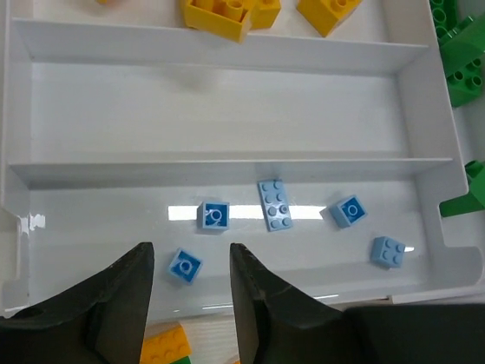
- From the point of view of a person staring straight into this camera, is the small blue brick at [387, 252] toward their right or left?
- Left.
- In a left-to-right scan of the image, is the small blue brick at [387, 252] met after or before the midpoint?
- After.
